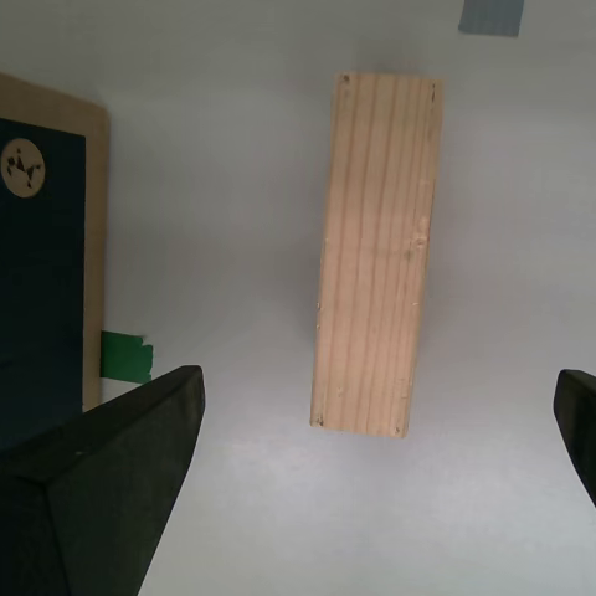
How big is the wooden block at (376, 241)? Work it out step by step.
Real span ≈ 12.2 cm
Endpoints: (362, 432), (390, 75)
Span in the image = √((390 - 362)² + (432 - 75)²) = 358 px
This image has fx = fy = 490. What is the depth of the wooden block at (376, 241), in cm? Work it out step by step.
Depth = focal length × real span / span in the image = 490 × 12.2 / 358 = 16.7 cm
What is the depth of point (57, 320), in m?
0.210
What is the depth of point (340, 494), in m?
0.254
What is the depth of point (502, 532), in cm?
24.8
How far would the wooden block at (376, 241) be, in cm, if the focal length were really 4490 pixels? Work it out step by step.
Depth = focal length × real span / span in the image = 4490 × 12.2 / 358 = 153.0 cm
